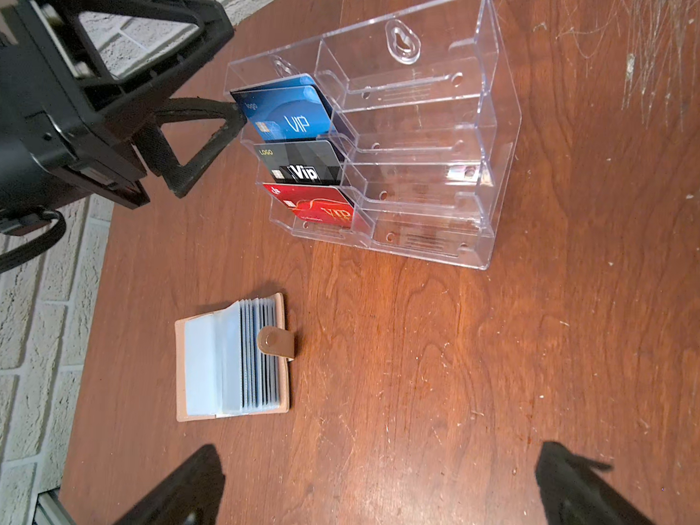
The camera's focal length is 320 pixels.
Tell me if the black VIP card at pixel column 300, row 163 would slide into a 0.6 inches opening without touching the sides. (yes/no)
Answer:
no
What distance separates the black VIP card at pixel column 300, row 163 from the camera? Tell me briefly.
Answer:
The camera is 9.5 inches from the black VIP card at pixel column 300, row 163.
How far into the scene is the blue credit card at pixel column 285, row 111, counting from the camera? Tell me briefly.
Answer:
Maybe 8.6 inches.
